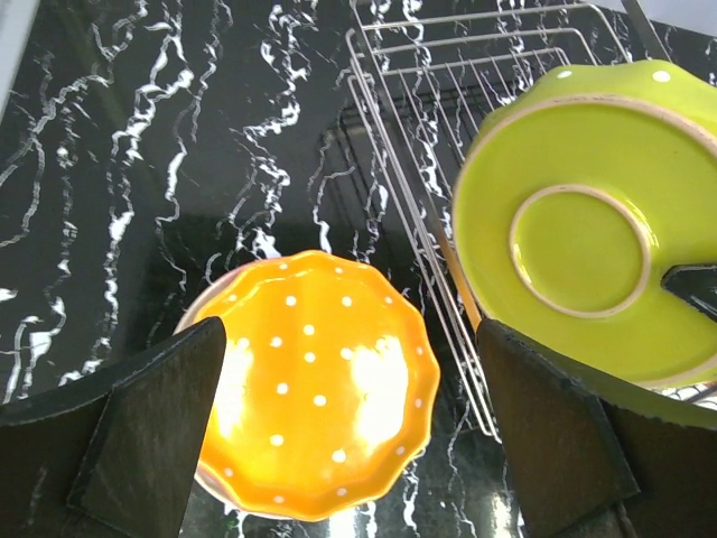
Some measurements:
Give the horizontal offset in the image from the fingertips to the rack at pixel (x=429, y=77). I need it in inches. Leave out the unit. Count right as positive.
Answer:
3.1
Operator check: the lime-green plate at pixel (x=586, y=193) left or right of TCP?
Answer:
right
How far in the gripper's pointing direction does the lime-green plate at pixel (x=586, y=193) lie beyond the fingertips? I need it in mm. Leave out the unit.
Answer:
99
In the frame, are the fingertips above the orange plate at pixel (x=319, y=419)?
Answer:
yes
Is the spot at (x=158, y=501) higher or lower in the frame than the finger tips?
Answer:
lower
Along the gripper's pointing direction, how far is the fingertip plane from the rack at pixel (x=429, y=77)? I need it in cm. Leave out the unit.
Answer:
40.9
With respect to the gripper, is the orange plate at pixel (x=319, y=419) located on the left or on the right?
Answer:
left
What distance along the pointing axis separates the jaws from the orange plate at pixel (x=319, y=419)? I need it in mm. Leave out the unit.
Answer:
49
